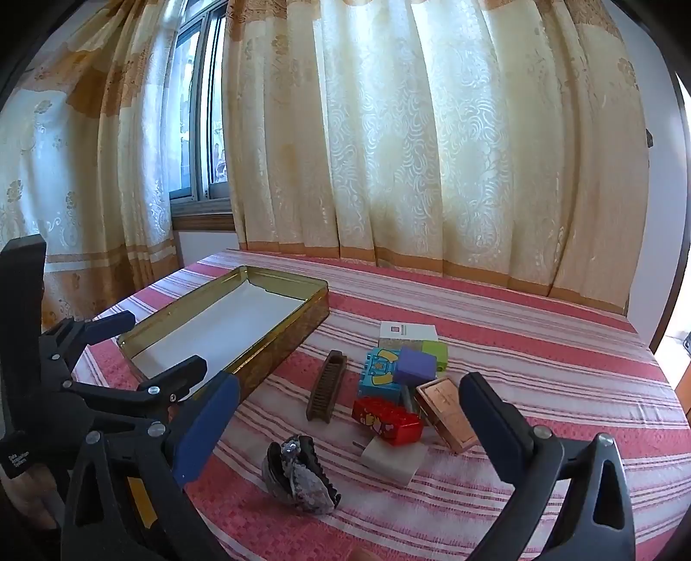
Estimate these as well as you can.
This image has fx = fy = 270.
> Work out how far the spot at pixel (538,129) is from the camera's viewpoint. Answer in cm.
33.3 cm
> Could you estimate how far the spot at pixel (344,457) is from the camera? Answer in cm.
20.4 cm
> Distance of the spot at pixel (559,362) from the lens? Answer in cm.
29.2 cm
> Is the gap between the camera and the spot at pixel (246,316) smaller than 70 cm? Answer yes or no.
Yes
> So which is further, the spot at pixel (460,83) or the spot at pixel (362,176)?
The spot at pixel (362,176)
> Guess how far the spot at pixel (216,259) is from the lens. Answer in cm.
68.4 cm
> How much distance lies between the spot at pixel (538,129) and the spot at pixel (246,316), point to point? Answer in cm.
63.8 cm
